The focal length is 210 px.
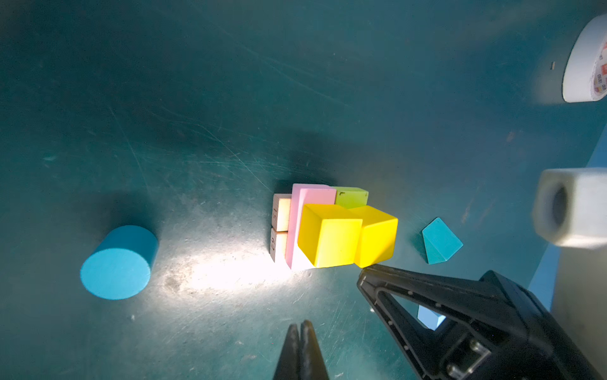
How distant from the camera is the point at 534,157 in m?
0.311

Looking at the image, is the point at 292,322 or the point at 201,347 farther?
the point at 292,322

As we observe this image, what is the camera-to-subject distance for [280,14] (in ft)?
0.435

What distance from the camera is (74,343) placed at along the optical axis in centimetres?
14.3

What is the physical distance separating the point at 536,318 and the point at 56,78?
278 millimetres

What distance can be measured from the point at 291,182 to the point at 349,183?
0.185 feet

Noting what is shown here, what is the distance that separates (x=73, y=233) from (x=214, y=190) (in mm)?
81

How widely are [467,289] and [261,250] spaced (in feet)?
0.464

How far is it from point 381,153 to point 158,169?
0.178 m

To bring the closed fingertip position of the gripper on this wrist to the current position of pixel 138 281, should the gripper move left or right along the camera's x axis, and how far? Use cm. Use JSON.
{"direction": "left", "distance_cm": 9.0}

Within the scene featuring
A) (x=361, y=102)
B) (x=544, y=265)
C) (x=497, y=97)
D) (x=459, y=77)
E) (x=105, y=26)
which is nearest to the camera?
(x=105, y=26)

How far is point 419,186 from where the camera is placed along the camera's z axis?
9.10 inches

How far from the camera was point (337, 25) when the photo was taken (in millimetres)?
148

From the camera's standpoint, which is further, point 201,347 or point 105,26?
point 201,347

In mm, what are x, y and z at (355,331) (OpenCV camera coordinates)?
(70, 139, 265)

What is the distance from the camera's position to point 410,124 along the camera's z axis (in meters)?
0.200

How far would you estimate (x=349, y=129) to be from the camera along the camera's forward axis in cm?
17.7

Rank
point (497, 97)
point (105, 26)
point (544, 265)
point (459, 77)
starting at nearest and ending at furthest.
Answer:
point (105, 26)
point (459, 77)
point (497, 97)
point (544, 265)

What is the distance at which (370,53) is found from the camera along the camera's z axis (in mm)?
163

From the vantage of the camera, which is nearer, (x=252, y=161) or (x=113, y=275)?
(x=113, y=275)

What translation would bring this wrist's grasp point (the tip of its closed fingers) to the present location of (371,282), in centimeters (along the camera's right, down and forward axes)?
(5.1, -0.5, 5.3)

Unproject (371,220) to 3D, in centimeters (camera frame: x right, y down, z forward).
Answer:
(4.8, 0.6, 14.1)

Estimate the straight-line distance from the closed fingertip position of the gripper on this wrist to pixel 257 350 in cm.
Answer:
14.4

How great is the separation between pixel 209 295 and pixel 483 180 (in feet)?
1.129

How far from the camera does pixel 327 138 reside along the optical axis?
0.171 meters

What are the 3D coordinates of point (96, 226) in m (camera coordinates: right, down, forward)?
(-0.123, 0.008, 0.129)

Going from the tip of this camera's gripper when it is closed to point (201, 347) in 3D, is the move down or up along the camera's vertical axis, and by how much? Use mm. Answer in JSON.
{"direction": "down", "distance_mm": 58}
